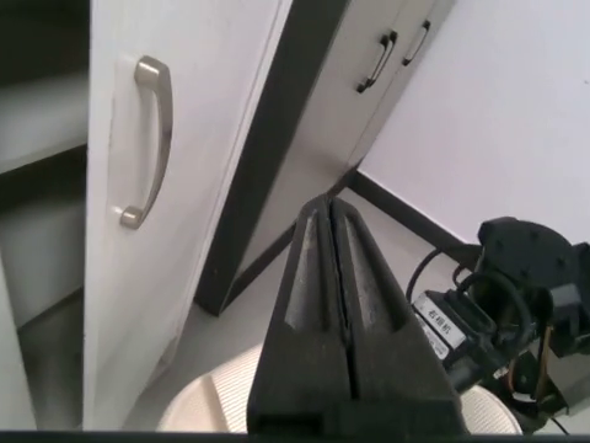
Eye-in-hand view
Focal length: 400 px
Q: Which one's further back, the spot at pixel [390, 250] or the spot at pixel [74, 355]?
A: The spot at pixel [390, 250]
Q: How far from the camera would you say the spot at pixel [439, 238] is? Say it as you would aloud.
A: One hundred forty centimetres
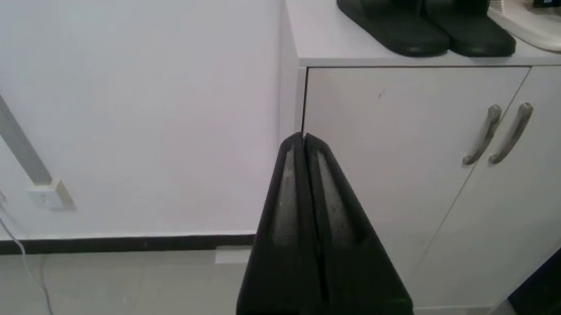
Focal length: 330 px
Q: Which one's further back, the black slippers at [425, 13] or the spot at pixel [174, 133]?
A: The spot at pixel [174, 133]
Q: How far from the camera would you say the cabinet at [389, 124] is? Say it as you would aloud.
A: Thirty-seven centimetres
